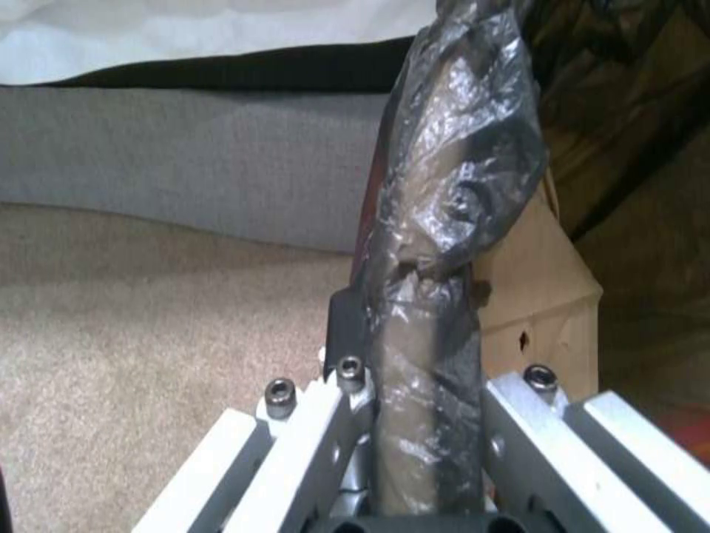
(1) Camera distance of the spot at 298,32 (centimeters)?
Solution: 29.8 cm
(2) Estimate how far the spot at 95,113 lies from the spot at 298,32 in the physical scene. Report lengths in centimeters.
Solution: 28.2 cm
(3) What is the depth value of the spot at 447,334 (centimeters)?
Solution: 10.2 cm
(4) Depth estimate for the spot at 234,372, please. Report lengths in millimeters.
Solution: 447 mm
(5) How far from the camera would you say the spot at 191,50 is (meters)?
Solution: 0.306 m
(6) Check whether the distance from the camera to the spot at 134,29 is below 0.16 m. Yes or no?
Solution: no
